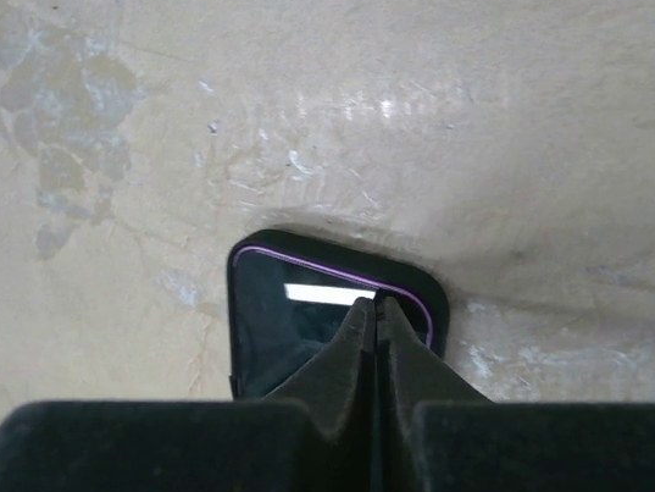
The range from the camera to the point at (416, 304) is 147 millimetres.
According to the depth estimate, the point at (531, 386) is 151 millimetres from the camera.
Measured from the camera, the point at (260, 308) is 178 millimetres away.
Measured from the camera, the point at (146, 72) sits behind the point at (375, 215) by 27 millimetres.
